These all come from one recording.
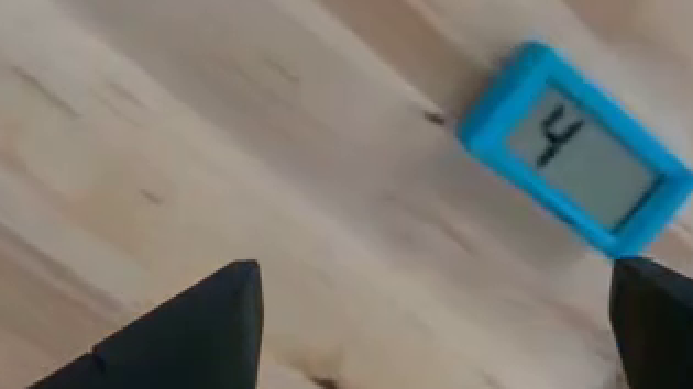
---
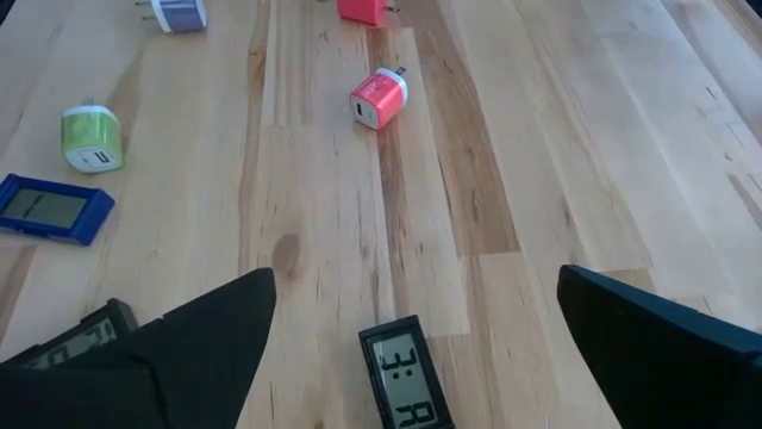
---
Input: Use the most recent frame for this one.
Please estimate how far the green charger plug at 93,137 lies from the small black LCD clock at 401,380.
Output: 247 millimeters
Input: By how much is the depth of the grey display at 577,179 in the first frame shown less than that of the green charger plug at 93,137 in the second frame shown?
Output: 52 millimeters
